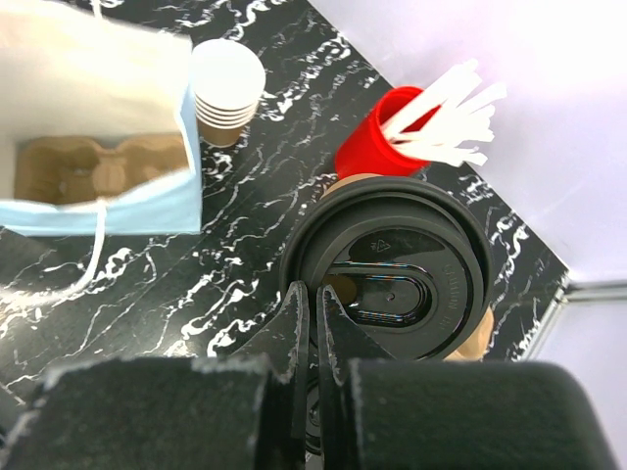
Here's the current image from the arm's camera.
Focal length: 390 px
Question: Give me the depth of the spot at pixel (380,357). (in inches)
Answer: 3.2

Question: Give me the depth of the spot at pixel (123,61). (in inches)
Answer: 12.6

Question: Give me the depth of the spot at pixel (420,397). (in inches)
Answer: 1.4

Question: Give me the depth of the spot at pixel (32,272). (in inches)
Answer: 18.4

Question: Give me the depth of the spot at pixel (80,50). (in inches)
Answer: 12.2

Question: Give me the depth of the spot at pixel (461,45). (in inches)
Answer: 21.3

